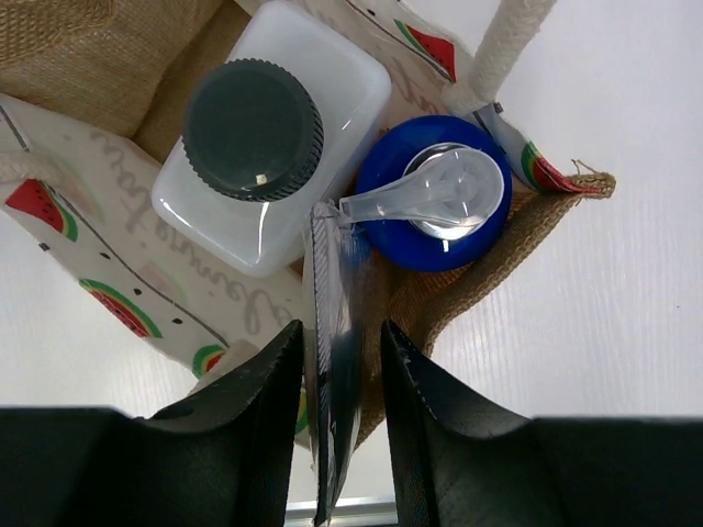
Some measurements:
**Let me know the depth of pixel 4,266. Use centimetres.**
Roughly 29.9 centimetres.

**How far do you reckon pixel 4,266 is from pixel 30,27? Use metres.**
Roughly 0.221 metres.

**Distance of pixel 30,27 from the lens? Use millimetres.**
Roughly 143 millimetres.

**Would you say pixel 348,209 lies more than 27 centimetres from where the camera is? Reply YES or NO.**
NO.

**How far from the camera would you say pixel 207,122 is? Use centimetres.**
Roughly 10.6 centimetres.

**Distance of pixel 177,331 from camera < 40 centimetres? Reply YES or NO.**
YES.

